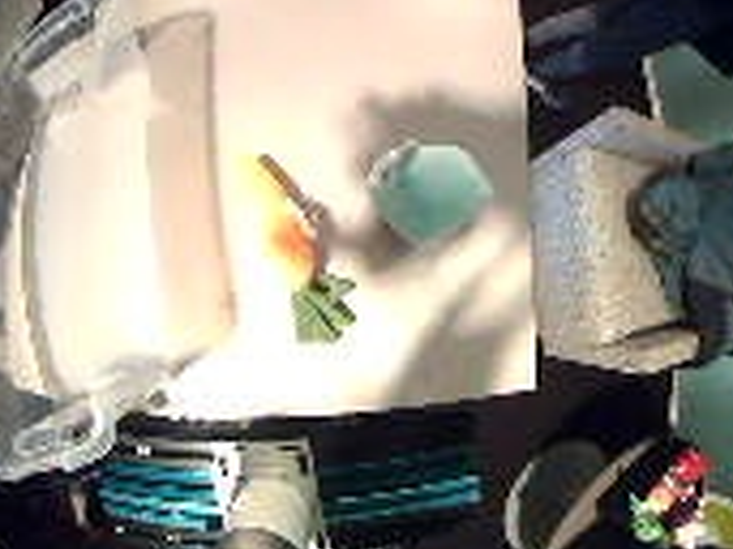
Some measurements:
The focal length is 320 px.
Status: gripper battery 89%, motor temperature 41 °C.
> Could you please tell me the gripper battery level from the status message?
The gripper battery level is 89%.
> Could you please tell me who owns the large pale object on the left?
I'm sorry, but the photo can't show who owns it.
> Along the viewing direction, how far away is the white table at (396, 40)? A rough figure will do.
Estimated at 430 mm.
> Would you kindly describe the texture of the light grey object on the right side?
Its surface looks speckled, with small darker flecks over the light grey.
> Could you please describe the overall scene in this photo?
The photo shows a bright, pale surface with a blurry orange and green item near the middle and a rounded teal shape beside it. A large pale, translucent-looking object is on the left, and darker areas with various items lie along the right and bottom. The image is blurry and strongly lit, so fine details are hard to make out.
